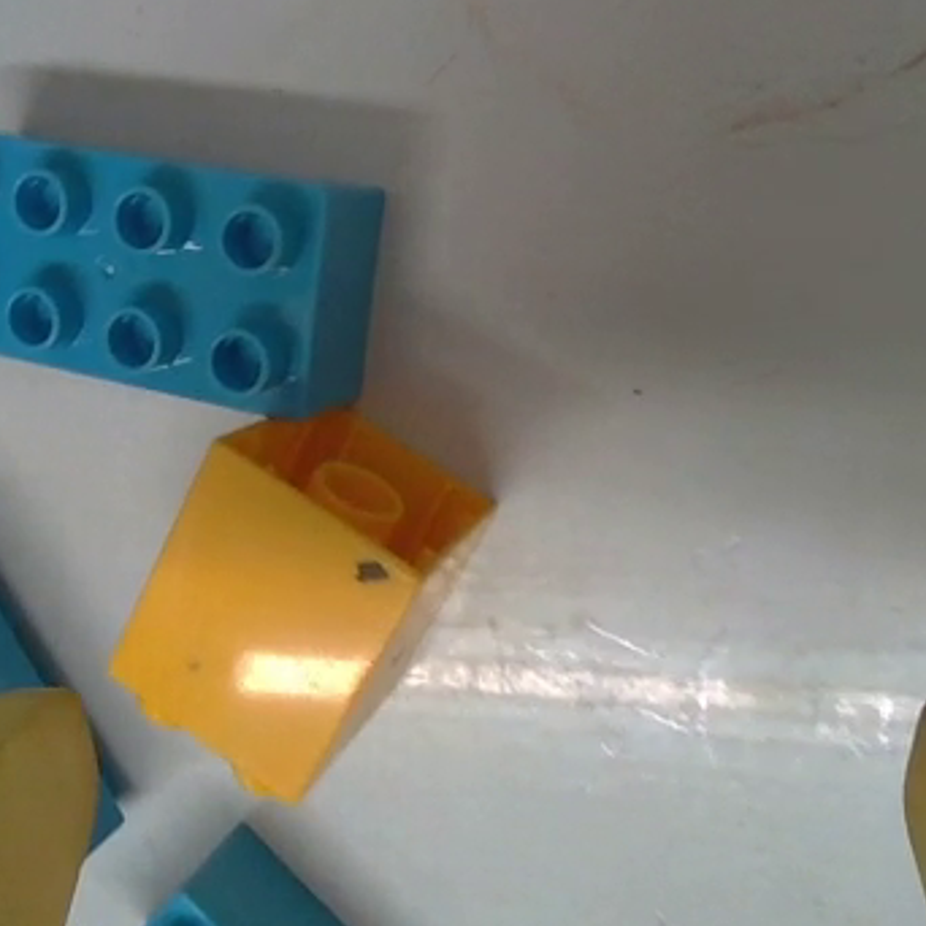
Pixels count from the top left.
**Question:** In this photo, would you say the blue lego at (182, 280) is down or up from the yellow-orange lego at (315, 550)?
A: down B: up
**Answer:** B

**Question:** As pictured, are the gripper fingers to the right or the left of the yellow-orange lego at (315, 550)?
A: left B: right
**Answer:** B

**Question:** To line up with the gripper, should the blue lego at (182, 280) travel right or left across the picture?
A: left B: right
**Answer:** B

